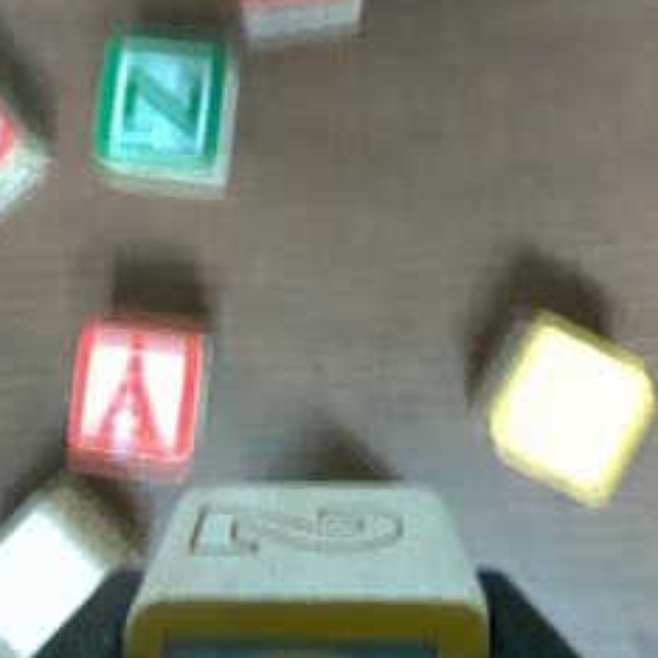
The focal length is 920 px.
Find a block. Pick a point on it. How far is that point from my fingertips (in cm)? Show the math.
Where the fingertips would meet: at (282, 624), depth ≈ 9.5 cm
Block: at (305, 639), depth ≈ 7.2 cm
Ahead = object depth - fingertip depth = 7.2 - 9.5 = -2.3 cm
Right of the fingertips ≈ 0.2 cm
Down from the fingertips ≈ -0.7 cm
Straight-line distance = √(ahead² + right² + down²) = √((-2.3)² + 0.2² + (-0.7)²) = 2.4 cm
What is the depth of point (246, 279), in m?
0.247
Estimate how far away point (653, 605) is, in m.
0.246
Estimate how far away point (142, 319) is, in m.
0.247
